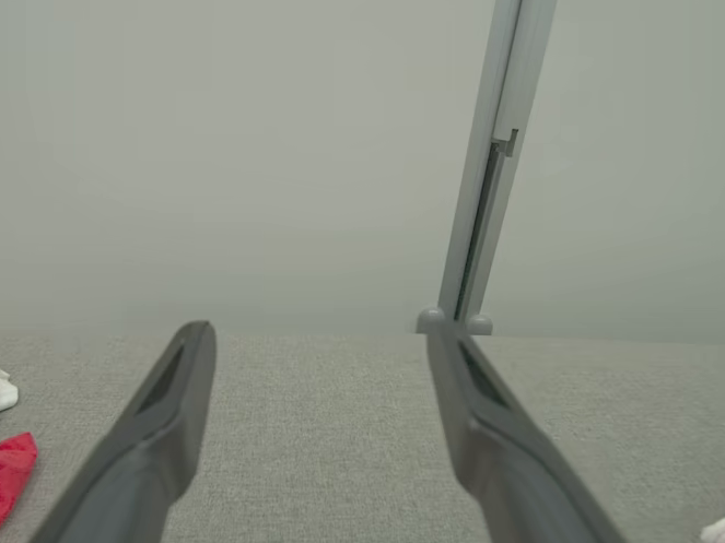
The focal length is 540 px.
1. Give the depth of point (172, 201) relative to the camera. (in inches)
27.3 in from the camera.
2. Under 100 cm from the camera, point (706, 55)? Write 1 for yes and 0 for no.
1
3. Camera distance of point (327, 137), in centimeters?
I'd say 68.3 cm.
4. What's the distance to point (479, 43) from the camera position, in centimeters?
66.0 cm.
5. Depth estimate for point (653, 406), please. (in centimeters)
38.9 cm from the camera.
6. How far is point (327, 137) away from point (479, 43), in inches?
It's about 8.3 in.
